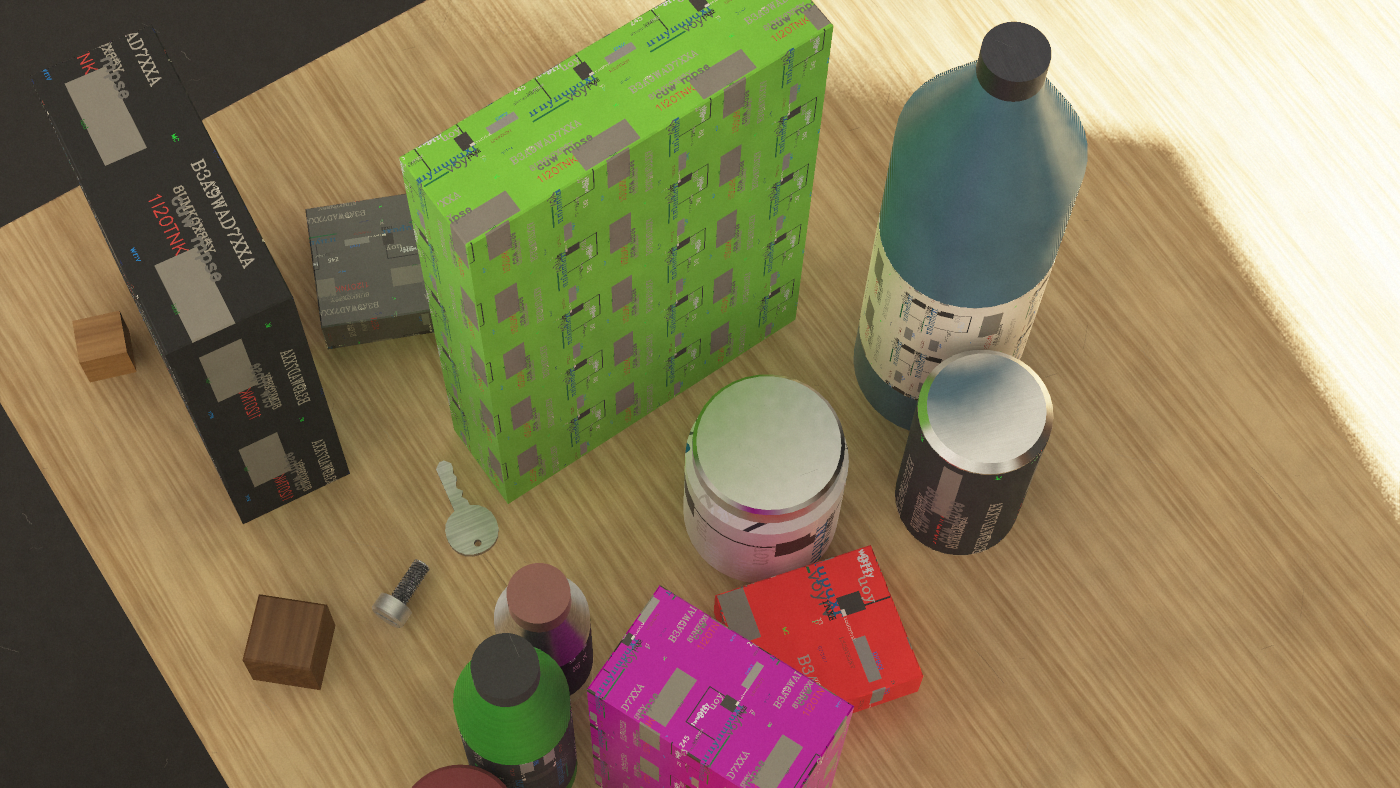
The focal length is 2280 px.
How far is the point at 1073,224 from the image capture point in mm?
1285

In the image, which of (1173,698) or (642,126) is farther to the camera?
(1173,698)

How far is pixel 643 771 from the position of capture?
106.5 cm

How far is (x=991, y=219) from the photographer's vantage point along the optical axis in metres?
1.015

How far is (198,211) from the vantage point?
1.038 metres

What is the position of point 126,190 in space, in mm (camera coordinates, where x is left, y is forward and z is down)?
(262, 1042, -93)

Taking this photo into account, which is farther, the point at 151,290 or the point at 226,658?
the point at 226,658

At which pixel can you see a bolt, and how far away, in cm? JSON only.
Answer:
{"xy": [400, 597], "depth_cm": 117.4}

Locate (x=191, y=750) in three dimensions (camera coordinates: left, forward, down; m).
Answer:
(0.406, 1.822, 0.284)

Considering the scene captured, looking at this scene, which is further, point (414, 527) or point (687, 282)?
point (414, 527)

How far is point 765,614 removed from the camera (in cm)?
115.8

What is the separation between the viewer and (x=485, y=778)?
1049 mm

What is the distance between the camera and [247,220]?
1037 mm

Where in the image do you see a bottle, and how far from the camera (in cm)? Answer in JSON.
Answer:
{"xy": [550, 620], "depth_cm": 106.4}

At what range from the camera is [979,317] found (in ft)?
3.605

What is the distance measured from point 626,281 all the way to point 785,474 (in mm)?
127

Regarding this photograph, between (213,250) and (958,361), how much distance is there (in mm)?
359

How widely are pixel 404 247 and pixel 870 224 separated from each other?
26.0cm

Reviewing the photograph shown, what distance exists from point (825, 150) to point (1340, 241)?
294 mm
